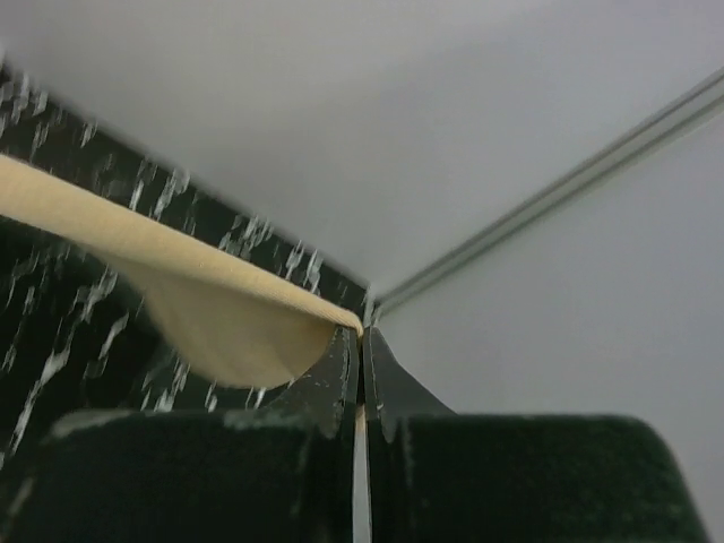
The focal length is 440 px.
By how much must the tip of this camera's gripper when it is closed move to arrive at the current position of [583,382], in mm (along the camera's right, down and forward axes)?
(229, 92, 312)

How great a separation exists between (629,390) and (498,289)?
24.2cm

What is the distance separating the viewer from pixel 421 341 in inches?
28.34

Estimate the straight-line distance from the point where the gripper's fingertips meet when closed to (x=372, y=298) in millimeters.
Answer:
690

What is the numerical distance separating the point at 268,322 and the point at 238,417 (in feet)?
0.369

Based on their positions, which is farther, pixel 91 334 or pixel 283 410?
pixel 91 334

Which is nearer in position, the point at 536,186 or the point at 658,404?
the point at 658,404

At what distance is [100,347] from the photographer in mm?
506

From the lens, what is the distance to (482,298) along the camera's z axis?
2.139 ft

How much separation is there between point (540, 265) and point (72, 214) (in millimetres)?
568

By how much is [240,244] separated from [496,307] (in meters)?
0.399

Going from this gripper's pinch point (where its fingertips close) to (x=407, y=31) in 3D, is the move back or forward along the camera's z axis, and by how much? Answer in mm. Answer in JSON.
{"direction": "forward", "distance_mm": 337}

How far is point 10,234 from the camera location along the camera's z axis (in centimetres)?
50.0

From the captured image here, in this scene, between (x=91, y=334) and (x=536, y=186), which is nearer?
(x=91, y=334)

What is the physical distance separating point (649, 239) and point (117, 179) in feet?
2.235

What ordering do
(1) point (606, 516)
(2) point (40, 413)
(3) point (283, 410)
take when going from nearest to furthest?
(1) point (606, 516)
(3) point (283, 410)
(2) point (40, 413)

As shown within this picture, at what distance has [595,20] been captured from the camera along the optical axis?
45.5cm

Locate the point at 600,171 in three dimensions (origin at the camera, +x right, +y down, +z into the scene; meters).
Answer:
(0.300, -0.135, 0.564)

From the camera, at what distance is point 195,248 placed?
12.6 centimetres

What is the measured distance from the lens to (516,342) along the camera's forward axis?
22.04 inches

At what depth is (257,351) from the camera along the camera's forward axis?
0.501 feet

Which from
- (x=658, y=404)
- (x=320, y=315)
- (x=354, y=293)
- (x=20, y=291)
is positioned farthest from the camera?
(x=354, y=293)

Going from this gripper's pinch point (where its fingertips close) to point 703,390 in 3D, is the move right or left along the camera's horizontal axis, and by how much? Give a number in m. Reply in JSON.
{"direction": "right", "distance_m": 0.288}

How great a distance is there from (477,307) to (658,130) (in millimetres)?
312

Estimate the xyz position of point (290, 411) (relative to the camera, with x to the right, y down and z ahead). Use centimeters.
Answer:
(-1.4, 2.4, 7.8)

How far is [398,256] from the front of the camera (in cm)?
77.2

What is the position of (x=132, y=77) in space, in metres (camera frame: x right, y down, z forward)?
(-0.307, -0.262, 0.577)
